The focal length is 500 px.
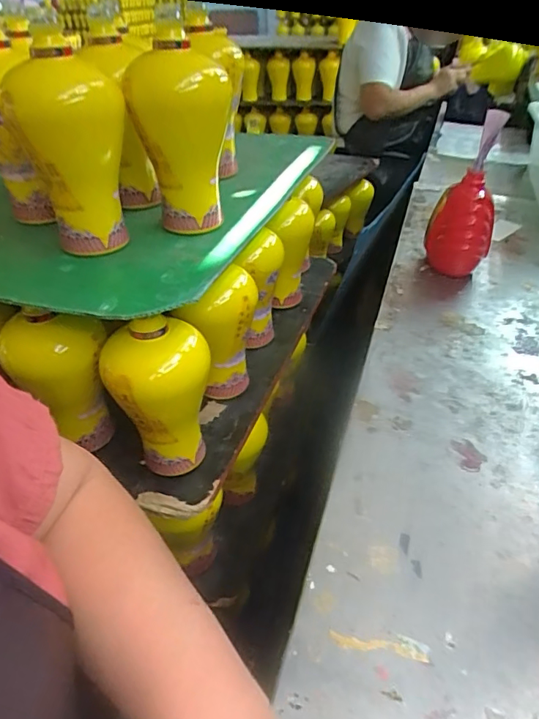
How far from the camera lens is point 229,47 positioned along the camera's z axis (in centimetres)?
48.3

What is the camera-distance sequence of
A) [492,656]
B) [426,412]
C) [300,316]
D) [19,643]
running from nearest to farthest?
[19,643]
[492,656]
[426,412]
[300,316]

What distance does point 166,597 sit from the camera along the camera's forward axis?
0.283 m

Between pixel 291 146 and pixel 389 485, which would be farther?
pixel 291 146

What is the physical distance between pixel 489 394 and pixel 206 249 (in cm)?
35.3

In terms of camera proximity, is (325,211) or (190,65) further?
(325,211)

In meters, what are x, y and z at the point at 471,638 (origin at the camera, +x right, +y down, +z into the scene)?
(0.143, 0.197, 0.353)

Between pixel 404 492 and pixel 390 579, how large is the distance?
86mm

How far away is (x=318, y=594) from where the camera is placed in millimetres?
378

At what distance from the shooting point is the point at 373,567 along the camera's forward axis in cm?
39.5

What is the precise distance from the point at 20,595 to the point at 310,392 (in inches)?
32.17

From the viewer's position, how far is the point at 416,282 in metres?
0.762

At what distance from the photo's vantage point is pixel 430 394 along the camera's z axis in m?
0.564

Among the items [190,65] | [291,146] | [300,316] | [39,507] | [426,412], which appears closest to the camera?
[39,507]

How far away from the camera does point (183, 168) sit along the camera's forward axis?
1.709ft

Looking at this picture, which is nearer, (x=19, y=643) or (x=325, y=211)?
(x=19, y=643)

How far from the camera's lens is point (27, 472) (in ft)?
0.909

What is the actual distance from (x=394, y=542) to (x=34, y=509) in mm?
278

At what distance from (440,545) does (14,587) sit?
0.318m

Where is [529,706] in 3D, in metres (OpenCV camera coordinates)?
(0.166, 0.223, 0.320)

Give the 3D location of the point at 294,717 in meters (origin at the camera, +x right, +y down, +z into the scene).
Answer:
(0.015, 0.226, 0.314)

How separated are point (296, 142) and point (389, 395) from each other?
0.418 meters

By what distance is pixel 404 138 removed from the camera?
3.983ft
